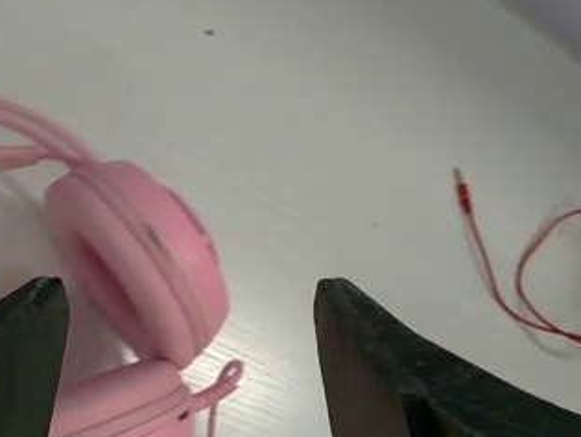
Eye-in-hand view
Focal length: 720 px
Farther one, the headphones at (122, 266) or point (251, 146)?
point (251, 146)
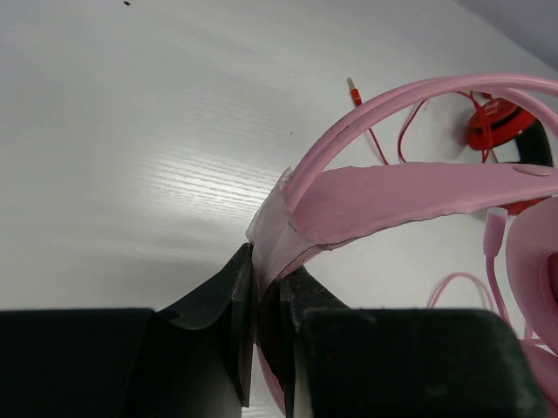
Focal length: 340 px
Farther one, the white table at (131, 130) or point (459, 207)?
white table at (131, 130)
